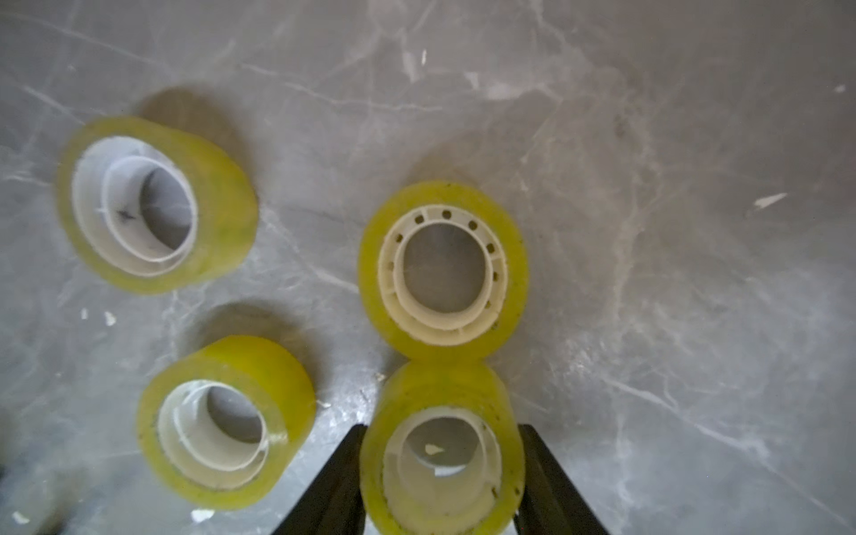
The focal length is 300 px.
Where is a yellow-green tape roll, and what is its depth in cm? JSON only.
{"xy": [221, 471], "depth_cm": 9.9}
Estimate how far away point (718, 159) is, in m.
0.088
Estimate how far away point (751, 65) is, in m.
0.084
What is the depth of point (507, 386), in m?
0.103
